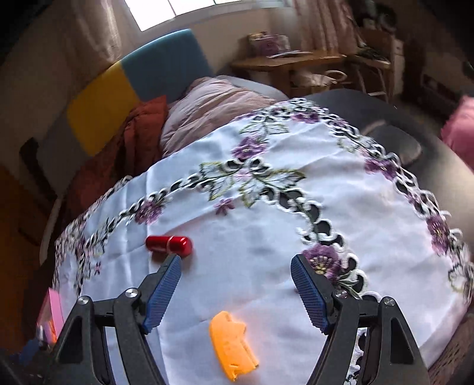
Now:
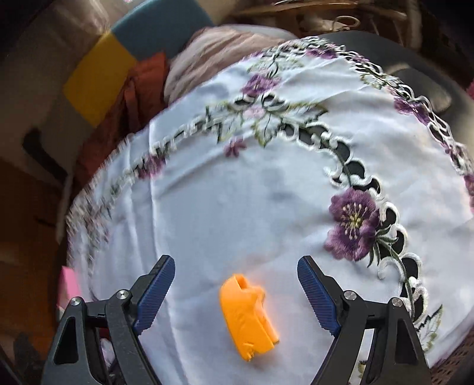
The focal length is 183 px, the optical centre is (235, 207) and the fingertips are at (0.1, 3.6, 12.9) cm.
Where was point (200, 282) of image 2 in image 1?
[190, 318]
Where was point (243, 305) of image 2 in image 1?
[229, 334]
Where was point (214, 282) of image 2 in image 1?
[203, 317]
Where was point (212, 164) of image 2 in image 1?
[204, 219]
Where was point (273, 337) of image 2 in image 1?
[254, 361]
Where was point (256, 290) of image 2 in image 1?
[239, 324]
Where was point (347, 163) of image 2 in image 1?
[316, 223]
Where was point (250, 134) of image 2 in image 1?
[237, 196]
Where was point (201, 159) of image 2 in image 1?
[194, 213]
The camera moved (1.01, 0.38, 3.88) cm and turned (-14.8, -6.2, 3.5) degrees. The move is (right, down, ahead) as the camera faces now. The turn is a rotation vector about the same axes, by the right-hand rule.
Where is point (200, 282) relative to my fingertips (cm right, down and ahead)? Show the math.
In image 1: (190, 318)
Lens distortion: too large to triangulate
Estimated depth: about 16.3 cm
Right of the camera: about -3.4 cm
Down from the camera: about 7.3 cm
From the fingertips = (right, down, depth) - fingertips = (-3.4, 7.3, 16.3) - (0.1, 3.6, 12.9) = (-3.5, 3.7, 3.4) cm
Between the fingers? no
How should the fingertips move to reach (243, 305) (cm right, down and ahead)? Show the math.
In image 1: (229, 334)
Lens distortion: too large to triangulate
Estimated depth: about 11.6 cm
Right of the camera: about 0.5 cm
Down from the camera: about 7.0 cm
From the fingertips = (right, down, depth) - fingertips = (0.5, 7.0, 11.6) - (0.1, 3.6, 12.9) = (0.4, 3.4, -1.3) cm
Between the fingers? no
